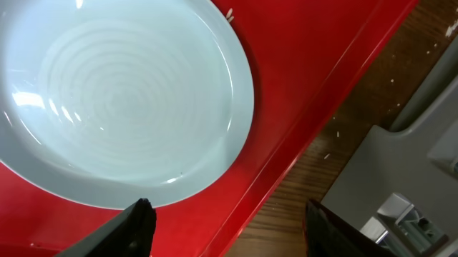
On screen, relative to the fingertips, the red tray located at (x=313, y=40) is higher.
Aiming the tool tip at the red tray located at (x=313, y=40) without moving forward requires 6.4 cm right and 5.6 cm up.
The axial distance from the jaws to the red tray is 11.5 cm.
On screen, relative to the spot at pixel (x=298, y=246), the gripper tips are higher.
